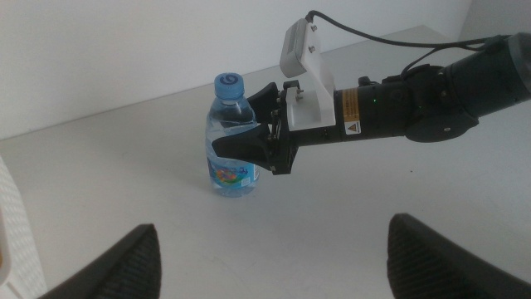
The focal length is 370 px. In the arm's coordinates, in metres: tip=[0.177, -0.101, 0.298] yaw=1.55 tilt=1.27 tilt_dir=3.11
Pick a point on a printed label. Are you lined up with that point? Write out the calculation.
Printed label: pixel (351, 106)
Going straight down, the gripper lands: below the picture
Offset right in the picture ≈ 0.078 m
Offset up in the picture ≈ 0.219 m
Picture right, in the arm's axes = (cos(yaw), sin(yaw)) = (cos(1.55), sin(1.55)) = (0.021, 1.000)
Picture up, in the arm's axes = (-sin(yaw), cos(yaw)) = (-1.000, 0.021)
Move = offset right * picture right + offset up * picture up = 0.078 * (0.021, 1.000) + 0.219 * (-1.000, 0.021) = (-0.217, 0.083) m
Target = tip + move = (0.177, -0.101) + (-0.217, 0.083) = (-0.040, -0.018) m
Distance to move = sqrt((-0.217)^2 + 0.083^2) = 0.232 m
Lined up (within 0.02 m)? 0.232 >= 0.02, so no
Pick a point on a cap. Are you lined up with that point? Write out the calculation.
Cap: pixel (229, 80)
Going straight down, the gripper lands: below the picture
Offset right in the picture ≈ -0.037 m
Offset up in the picture ≈ 0.276 m
Picture right, in the arm's axes = (cos(yaw), sin(yaw)) = (cos(1.55), sin(1.55)) = (0.021, 1.000)
Picture up, in the arm's axes = (-sin(yaw), cos(yaw)) = (-1.000, 0.021)
Move = offset right * picture right + offset up * picture up = -0.037 * (0.021, 1.000) + 0.276 * (-1.000, 0.021) = (-0.277, -0.031) m
Target = tip + move = (0.177, -0.101) + (-0.277, -0.031) = (-0.100, -0.132) m
Distance to move = sqrt((-0.277)^2 + (-0.031)^2) = 0.279 m
Lined up (within 0.02 m)? 0.279 >= 0.02, so no
